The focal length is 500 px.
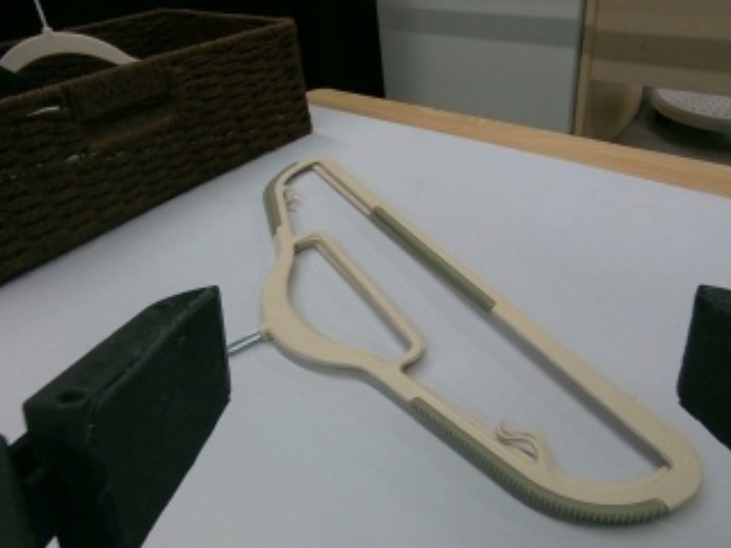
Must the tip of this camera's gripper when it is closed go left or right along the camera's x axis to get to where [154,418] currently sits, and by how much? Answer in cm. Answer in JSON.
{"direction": "left", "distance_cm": 4.7}

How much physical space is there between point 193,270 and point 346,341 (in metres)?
0.15

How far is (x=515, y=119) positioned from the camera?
155.5 centimetres

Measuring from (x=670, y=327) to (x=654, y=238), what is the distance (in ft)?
0.29

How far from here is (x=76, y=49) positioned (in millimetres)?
521

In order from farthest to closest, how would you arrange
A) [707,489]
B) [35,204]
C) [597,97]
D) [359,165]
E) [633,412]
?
1. [597,97]
2. [359,165]
3. [35,204]
4. [633,412]
5. [707,489]

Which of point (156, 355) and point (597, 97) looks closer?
point (156, 355)

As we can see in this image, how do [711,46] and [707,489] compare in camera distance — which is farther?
[711,46]

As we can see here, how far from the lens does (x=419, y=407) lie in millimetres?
253

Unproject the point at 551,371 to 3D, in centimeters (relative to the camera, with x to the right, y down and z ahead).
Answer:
(10.1, 5.3, 26.1)

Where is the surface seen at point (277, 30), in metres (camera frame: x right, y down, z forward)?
(-0.085, -0.240, 0.496)

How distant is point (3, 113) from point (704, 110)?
1.86m

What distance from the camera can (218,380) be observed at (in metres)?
0.09

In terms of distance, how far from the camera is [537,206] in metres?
0.39

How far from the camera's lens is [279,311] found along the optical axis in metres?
0.33

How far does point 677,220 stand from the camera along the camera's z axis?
344mm

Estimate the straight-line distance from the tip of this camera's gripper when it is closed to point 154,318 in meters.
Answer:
0.06

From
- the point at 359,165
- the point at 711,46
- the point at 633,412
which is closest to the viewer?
the point at 633,412

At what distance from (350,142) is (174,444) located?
49.1 centimetres

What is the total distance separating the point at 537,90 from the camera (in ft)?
4.80

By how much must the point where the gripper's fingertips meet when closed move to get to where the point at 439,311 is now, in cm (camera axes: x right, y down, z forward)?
(2.9, 1.7, 20.1)

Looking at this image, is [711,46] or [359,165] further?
[711,46]

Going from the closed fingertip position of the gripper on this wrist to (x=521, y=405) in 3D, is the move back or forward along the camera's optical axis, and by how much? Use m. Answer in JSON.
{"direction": "forward", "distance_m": 0.136}

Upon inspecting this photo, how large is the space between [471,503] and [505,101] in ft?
5.01

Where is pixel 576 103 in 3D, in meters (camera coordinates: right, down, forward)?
(0.630, -0.507, 1.423)

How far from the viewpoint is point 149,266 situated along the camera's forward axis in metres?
0.41

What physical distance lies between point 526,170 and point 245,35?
0.956 feet
